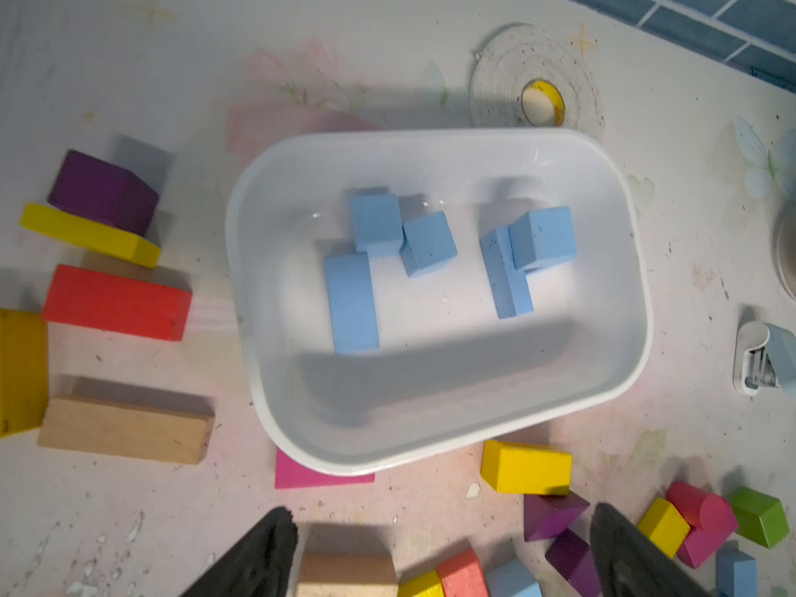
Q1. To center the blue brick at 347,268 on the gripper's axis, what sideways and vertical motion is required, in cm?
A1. left 6.1, up 1.7

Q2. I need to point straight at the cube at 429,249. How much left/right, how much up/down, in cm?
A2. left 0.7, up 2.7

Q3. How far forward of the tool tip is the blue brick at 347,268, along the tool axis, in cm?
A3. 14.7

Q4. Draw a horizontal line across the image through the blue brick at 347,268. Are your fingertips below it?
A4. yes

